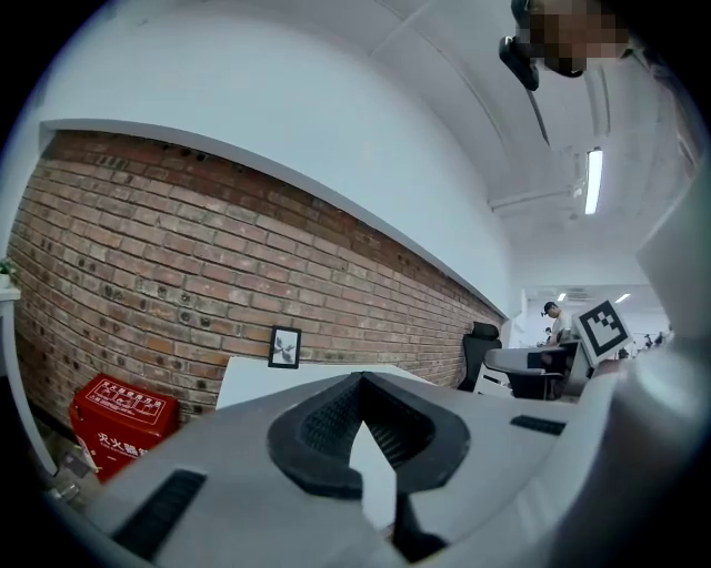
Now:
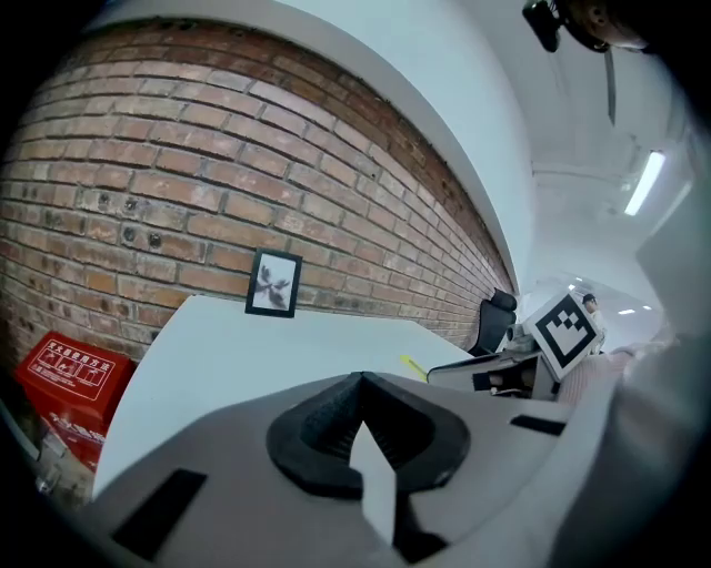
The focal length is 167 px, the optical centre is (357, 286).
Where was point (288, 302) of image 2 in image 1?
[294, 358]
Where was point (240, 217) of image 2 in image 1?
[261, 308]
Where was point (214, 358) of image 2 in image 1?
[259, 389]
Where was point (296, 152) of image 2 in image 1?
[291, 265]
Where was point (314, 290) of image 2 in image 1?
[311, 349]
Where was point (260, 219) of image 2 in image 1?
[273, 308]
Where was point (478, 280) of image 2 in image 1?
[452, 319]
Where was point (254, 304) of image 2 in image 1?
[274, 361]
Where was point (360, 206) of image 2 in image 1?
[336, 291]
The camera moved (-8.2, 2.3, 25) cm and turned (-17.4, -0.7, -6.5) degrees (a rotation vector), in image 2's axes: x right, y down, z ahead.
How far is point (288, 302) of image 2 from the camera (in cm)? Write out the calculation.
In image 1: (294, 358)
Lens distortion: small
With the camera's turn undone = (294, 358) rotated by (17.4, 0.7, 6.5) degrees = (296, 297)
Parallax in x = 296 - 288 = 8 px, too small to triangulate
Depth by eye ~ 37.3 cm
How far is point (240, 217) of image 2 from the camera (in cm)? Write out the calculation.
In image 1: (261, 308)
Lens distortion: too large to triangulate
Depth by eye ~ 31.0 cm
